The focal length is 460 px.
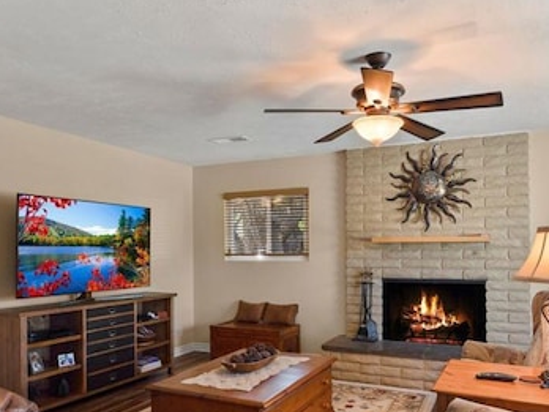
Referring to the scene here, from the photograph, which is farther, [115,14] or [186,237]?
[186,237]

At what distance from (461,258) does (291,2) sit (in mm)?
3318

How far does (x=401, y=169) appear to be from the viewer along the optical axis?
4870 millimetres

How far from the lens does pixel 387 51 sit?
8.84ft

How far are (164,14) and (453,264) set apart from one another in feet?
11.8

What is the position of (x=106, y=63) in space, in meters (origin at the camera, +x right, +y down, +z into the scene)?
(-1.00, -0.83, 2.88)

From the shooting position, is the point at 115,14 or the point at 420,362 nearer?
the point at 115,14

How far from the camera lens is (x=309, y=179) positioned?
17.8 ft

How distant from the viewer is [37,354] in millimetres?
3792

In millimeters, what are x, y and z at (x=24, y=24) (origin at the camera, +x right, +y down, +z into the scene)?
(-1239, -885, 2417)

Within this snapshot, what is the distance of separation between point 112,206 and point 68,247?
0.64 m

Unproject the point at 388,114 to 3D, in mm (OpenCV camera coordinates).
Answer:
(670, -519, 2728)

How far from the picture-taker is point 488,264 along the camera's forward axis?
14.6ft

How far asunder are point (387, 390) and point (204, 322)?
8.98 feet

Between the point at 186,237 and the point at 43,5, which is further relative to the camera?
the point at 186,237

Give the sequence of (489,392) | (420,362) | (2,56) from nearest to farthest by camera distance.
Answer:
(489,392) → (2,56) → (420,362)

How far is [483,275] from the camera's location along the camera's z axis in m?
4.44

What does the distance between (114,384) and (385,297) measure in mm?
2878

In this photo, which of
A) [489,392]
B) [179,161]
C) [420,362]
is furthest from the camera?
[179,161]

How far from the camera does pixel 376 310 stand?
4834mm

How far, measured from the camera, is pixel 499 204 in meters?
4.45

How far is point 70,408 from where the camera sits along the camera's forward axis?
3728 mm

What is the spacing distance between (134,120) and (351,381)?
3124mm
